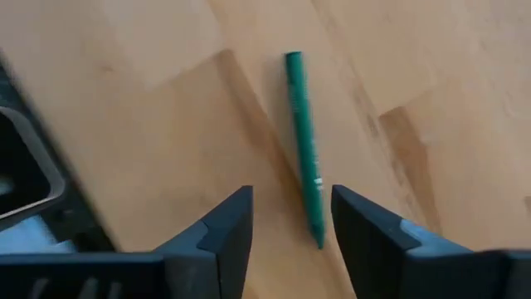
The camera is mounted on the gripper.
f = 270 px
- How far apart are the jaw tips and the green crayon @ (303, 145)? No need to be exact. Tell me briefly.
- Right now, the green crayon @ (303, 145) is 2 cm from the gripper tips.
